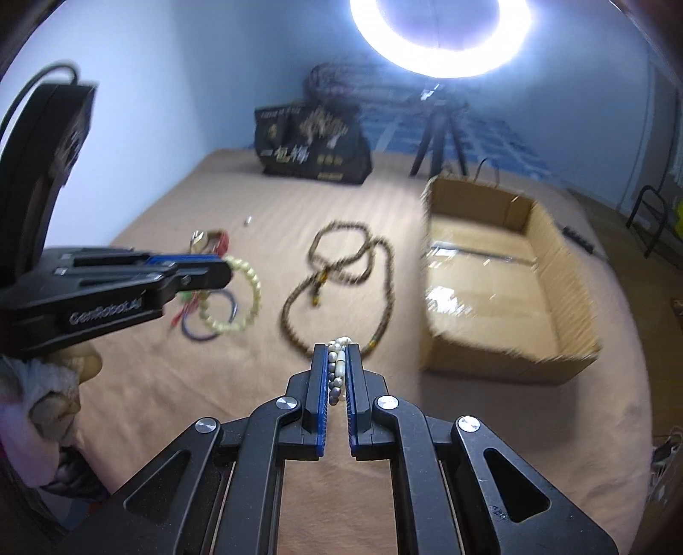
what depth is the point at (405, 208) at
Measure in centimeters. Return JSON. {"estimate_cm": 38.4}
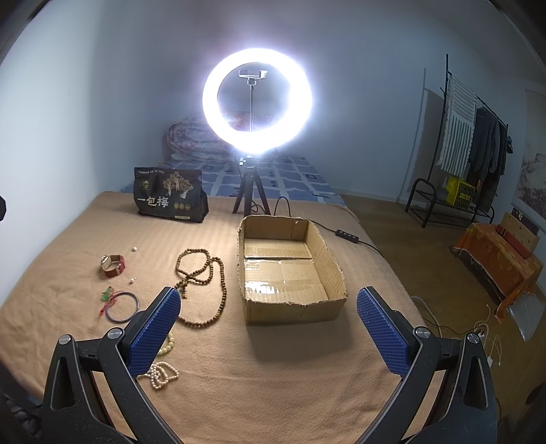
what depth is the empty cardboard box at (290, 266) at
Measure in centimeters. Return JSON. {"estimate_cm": 43.9}
